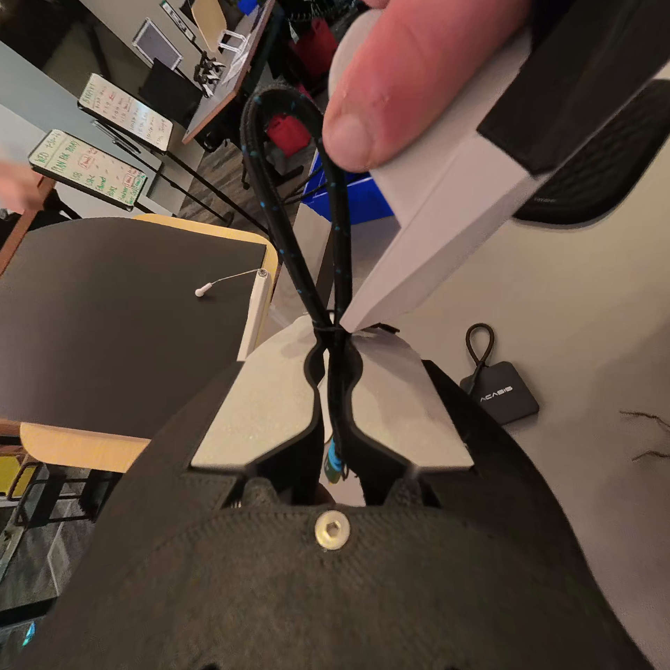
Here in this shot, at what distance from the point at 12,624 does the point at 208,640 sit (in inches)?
73.24

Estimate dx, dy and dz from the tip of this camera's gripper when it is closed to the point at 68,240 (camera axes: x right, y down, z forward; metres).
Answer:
(-0.397, -0.130, 0.275)

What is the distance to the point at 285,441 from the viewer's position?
68 mm

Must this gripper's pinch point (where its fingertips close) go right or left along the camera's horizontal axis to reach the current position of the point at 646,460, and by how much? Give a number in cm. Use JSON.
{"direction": "right", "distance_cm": 26.5}

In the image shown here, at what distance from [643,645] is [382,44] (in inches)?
15.66

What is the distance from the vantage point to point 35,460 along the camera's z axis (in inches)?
79.43

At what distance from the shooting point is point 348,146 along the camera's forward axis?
65 mm

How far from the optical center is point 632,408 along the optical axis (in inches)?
10.06

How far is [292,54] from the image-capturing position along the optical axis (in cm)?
266.2

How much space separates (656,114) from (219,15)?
2.861 metres

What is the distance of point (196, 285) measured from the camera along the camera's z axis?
38.7cm

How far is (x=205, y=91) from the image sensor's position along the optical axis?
208.2 centimetres

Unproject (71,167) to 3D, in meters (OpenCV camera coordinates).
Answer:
(-1.017, -0.645, 1.084)

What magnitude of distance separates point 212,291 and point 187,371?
0.372 feet

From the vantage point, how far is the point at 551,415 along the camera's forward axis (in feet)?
0.947

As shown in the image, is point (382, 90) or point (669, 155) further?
point (669, 155)

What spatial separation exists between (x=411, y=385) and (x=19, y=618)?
1875 mm

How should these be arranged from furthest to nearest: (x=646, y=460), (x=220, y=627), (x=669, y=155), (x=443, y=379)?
(x=669, y=155) → (x=646, y=460) → (x=443, y=379) → (x=220, y=627)

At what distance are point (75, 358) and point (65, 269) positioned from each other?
14.7 cm

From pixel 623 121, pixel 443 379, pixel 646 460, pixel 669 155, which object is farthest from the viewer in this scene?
pixel 623 121

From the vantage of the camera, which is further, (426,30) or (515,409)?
(515,409)

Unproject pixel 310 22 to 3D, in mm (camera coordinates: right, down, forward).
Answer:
(-234, -2976, 2674)

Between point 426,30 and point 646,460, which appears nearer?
point 426,30

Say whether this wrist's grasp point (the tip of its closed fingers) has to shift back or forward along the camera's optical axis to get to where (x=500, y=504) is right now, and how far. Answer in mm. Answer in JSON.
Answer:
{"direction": "back", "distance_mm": 86}

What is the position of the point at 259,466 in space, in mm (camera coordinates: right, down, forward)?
(-17, 30, 63)

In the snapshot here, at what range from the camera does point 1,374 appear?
348 millimetres

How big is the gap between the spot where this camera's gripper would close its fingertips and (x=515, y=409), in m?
0.261
